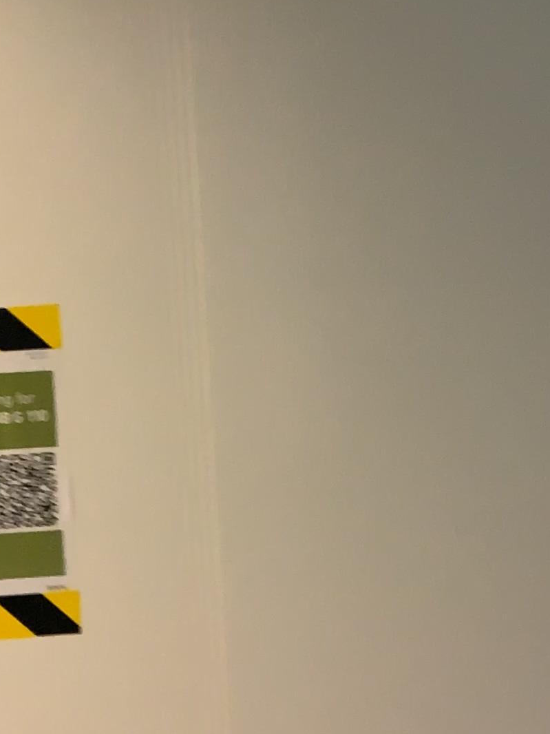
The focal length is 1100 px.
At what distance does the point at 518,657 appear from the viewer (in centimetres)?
123

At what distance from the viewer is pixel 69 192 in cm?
122

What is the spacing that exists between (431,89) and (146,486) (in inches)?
21.3

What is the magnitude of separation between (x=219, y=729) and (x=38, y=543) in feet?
0.95

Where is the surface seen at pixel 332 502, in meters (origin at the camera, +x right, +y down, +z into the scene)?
(0.06, 0.15, 1.23)

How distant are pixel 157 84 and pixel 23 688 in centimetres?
69

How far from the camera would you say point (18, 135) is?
121 cm

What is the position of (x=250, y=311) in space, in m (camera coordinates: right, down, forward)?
(-0.03, -0.06, 1.22)

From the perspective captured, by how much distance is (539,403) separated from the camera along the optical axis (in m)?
1.22

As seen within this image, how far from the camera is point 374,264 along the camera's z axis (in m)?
1.22

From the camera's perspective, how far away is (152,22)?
3.96ft

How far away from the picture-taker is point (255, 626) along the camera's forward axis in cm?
123

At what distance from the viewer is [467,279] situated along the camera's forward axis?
3.99ft

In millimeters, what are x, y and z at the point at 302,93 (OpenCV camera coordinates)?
(30, -300, 1210)

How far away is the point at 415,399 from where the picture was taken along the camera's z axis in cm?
122
